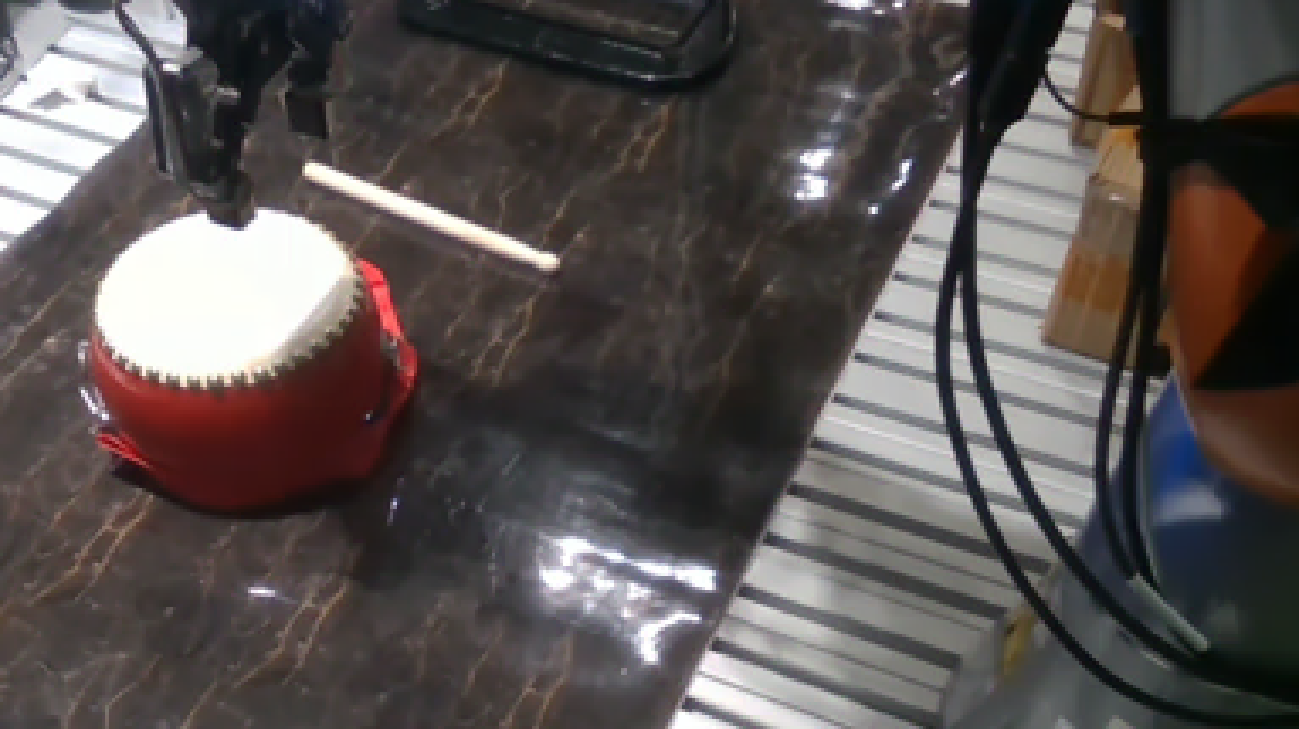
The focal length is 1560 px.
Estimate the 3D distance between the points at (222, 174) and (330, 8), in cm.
11.4
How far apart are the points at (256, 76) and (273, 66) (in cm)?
2.6
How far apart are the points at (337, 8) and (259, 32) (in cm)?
7.4
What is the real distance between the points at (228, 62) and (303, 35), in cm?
5.9
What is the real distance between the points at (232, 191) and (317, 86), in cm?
9.0
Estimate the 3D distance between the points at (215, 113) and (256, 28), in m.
0.046
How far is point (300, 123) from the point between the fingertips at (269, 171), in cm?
4.2
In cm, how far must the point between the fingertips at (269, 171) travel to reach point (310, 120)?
4.2
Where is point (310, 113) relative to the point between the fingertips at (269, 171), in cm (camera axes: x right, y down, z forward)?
2.0, -3.5, 1.6
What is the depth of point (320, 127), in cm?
86.3
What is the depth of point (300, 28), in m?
0.788
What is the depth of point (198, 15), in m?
0.735
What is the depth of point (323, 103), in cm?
85.0
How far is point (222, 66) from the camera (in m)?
0.750
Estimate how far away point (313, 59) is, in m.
0.815
